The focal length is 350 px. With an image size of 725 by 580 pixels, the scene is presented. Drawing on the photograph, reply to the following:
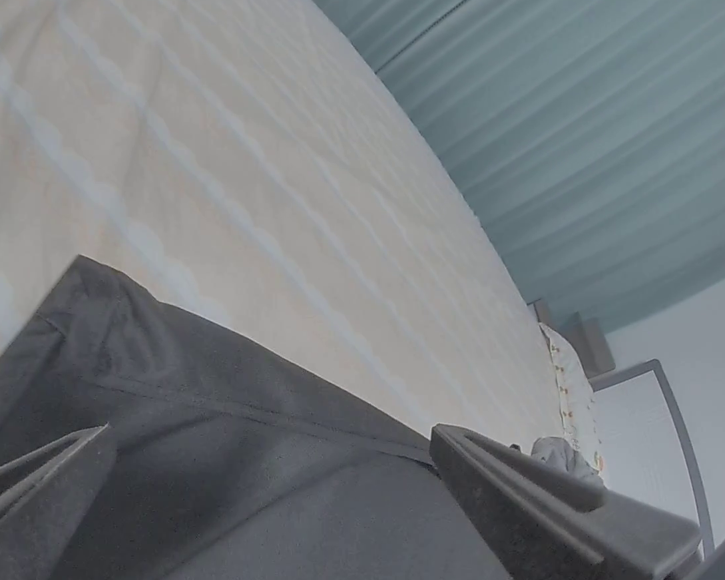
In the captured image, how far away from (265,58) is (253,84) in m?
0.10

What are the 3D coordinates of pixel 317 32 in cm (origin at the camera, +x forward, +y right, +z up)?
(68.0, -7.7, 59.9)

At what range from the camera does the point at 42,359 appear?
0.09 m

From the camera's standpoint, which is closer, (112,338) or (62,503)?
(62,503)

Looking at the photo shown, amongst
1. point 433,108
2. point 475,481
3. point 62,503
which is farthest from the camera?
point 433,108

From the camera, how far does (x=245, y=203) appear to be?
235 millimetres

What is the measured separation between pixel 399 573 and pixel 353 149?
47.4cm

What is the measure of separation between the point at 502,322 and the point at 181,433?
2.573 ft

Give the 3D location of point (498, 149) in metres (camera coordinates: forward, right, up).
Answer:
(1.261, 0.539, 0.520)

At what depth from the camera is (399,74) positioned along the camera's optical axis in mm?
1187

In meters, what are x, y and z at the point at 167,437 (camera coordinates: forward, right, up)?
(0.125, -0.079, -0.065)

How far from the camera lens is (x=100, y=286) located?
0.12 metres

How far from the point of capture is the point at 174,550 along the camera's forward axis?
0.11 metres

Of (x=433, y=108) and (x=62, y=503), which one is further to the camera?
(x=433, y=108)

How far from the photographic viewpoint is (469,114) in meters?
1.21

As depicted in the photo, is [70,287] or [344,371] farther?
[344,371]

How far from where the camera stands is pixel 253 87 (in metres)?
0.32

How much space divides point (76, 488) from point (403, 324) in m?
0.33

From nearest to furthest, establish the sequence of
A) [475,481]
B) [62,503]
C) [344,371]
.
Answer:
[62,503] → [475,481] → [344,371]

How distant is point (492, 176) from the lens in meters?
1.33

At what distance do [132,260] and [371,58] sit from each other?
53.41 inches

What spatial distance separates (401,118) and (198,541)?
3.242 feet

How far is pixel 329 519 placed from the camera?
18.2 centimetres
